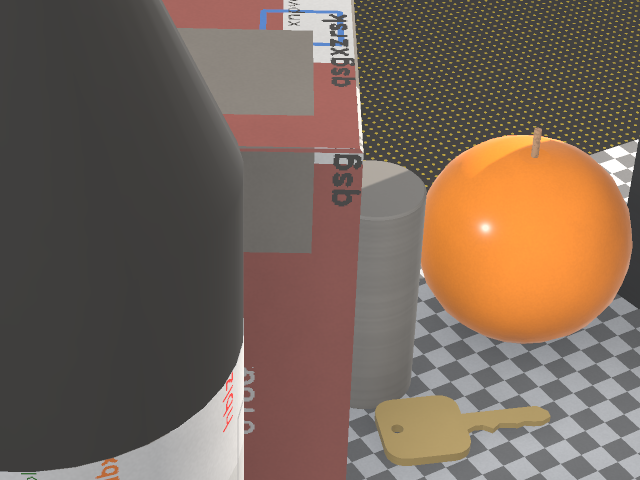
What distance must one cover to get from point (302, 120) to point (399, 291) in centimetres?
14.1

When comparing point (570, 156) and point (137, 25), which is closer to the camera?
point (137, 25)

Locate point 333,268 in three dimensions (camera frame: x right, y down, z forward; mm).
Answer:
(3, 6, 345)

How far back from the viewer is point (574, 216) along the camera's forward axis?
0.482 metres

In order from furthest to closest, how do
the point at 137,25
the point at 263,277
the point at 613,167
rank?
the point at 613,167 > the point at 263,277 > the point at 137,25

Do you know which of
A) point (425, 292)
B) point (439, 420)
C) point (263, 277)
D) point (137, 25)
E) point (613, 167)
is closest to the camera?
point (137, 25)

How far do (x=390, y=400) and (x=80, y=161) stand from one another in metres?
0.273

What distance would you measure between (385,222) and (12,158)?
0.751 ft

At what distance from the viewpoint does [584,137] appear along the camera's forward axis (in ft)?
5.895

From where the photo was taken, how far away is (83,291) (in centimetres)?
23.7

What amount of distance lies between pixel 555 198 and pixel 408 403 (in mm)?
81

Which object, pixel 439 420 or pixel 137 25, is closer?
pixel 137 25

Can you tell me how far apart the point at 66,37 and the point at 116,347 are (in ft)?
0.168

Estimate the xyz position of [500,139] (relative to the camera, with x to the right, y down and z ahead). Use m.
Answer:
(0.061, -0.034, 0.510)

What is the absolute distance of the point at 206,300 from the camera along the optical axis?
25.7 cm

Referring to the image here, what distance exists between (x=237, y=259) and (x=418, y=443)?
222 mm

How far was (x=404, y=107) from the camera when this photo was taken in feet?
6.040

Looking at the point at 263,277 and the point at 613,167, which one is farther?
the point at 613,167

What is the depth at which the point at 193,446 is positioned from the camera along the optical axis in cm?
27.2

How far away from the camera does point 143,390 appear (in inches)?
10.01

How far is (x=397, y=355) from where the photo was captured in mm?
483

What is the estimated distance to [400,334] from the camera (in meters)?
0.478

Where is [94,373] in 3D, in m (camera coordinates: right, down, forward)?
(-0.037, 0.022, 0.247)
